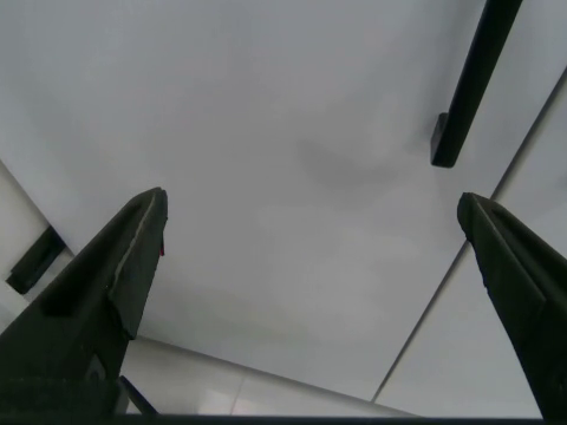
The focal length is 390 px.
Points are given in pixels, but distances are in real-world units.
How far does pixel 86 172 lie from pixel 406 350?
365 mm

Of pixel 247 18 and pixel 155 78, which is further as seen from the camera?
pixel 155 78

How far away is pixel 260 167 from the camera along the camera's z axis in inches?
10.50

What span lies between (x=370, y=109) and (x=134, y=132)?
0.167 m

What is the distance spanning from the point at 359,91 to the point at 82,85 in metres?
0.181

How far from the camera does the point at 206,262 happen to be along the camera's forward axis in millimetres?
395

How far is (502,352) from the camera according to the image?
1.202ft

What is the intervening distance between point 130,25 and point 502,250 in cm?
20.9

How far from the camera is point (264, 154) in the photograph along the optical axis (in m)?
0.256

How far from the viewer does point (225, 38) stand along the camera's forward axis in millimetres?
200

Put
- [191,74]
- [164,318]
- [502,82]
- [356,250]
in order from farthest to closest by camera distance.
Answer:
[164,318] → [356,250] → [191,74] → [502,82]

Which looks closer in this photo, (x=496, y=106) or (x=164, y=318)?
(x=496, y=106)

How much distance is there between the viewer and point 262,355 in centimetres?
55.9

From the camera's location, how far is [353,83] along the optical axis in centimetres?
20.1

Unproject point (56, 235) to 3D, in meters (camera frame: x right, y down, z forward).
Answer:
(-0.262, 0.027, 0.447)

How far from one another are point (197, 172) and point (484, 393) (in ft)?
1.360

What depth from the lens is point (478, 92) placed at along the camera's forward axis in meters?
0.174

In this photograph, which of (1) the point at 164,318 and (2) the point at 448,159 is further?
(1) the point at 164,318

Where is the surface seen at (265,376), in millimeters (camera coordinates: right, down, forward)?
(-30, 267, 632)

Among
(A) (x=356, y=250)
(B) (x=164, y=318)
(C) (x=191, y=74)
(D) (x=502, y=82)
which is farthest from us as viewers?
(B) (x=164, y=318)

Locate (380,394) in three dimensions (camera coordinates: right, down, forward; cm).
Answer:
(13.9, 26.0, 54.9)

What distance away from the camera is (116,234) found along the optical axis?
0.325 feet

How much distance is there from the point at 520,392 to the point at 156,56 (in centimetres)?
48.3
